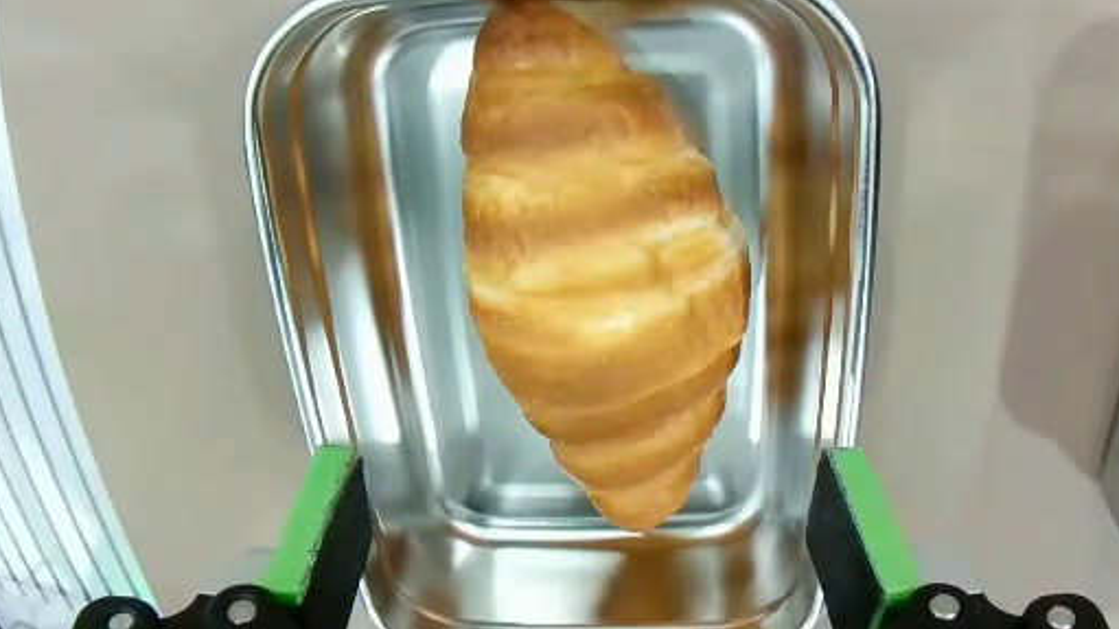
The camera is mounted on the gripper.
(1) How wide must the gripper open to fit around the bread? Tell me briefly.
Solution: Roughly 0.07 m.
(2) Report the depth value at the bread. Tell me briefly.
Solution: Around 0.17 m.
